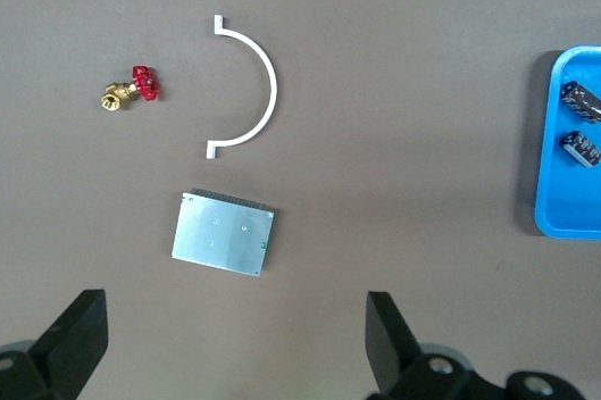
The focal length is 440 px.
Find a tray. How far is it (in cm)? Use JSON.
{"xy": [579, 200], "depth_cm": 62.7}
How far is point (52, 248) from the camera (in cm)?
67.3
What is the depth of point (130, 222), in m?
0.662
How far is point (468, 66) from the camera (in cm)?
61.1
